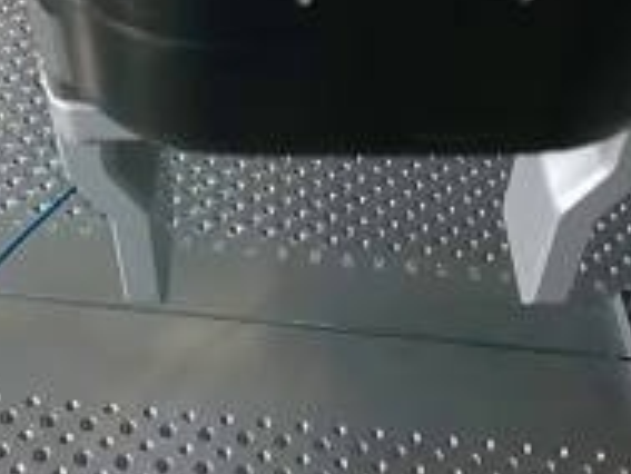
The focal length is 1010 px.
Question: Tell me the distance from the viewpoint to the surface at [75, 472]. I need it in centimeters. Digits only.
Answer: 48.7

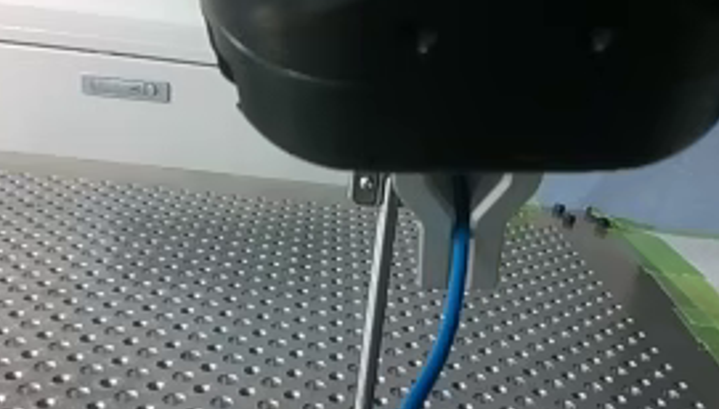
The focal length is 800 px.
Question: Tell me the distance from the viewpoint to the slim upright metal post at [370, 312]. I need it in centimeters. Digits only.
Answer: 31.5

